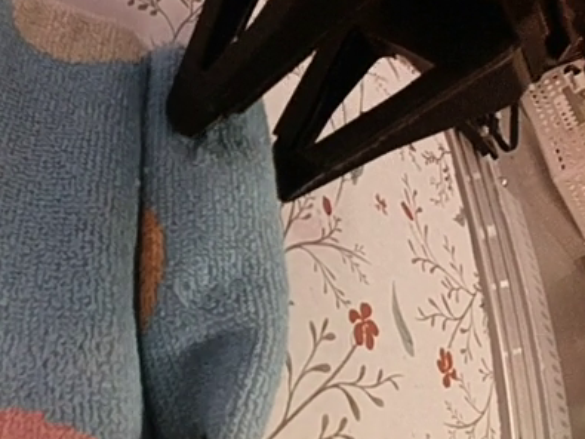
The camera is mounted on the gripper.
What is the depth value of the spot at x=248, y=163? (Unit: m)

0.119

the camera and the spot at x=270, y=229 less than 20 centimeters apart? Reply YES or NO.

YES

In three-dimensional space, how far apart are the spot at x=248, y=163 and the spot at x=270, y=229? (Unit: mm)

17

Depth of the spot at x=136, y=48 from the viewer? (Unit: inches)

5.1

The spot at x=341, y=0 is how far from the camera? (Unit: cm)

9.5

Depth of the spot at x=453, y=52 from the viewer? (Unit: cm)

12.4

